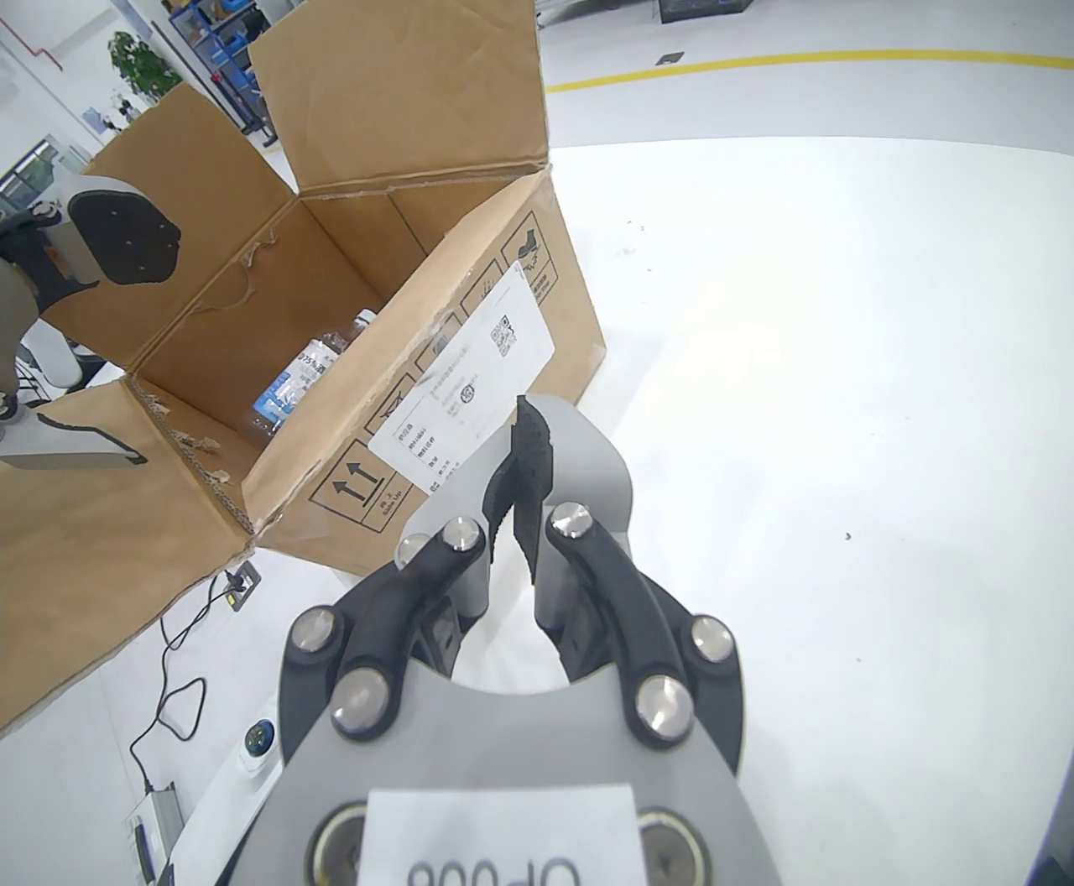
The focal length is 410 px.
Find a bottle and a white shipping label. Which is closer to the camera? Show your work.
Bottle: pixel (322, 351), depth ≈ 40.8 cm
White shipping label: pixel (501, 349), depth ≈ 23.7 cm
Comparison: 23.7 < 40.8
Closer: white shipping label
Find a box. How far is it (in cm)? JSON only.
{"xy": [408, 115], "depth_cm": 25.1}
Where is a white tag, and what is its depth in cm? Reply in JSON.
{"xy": [557, 835], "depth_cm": 4.9}
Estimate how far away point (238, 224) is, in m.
0.335
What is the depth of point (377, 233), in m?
0.357
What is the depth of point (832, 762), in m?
0.172
